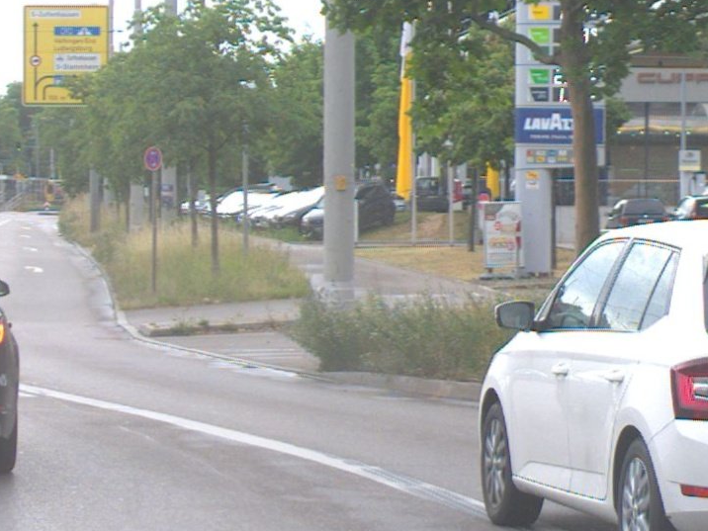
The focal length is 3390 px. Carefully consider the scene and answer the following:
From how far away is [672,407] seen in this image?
524 inches

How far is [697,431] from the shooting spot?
12820 millimetres

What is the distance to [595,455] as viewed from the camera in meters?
14.5

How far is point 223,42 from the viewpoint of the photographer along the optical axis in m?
62.6

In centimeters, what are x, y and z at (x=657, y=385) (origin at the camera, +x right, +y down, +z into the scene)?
(120, 47, 1345)

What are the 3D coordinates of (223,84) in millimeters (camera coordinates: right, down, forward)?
(-2364, -3266, 61648)

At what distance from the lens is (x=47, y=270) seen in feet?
56.7

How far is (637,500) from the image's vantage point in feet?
45.1

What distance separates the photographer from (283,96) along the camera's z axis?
61.5 m

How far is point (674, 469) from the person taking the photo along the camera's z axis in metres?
13.2

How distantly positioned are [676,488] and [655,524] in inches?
25.1

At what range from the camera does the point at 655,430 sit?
43.9ft

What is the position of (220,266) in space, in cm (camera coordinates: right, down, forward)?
(-259, 2, 6533)
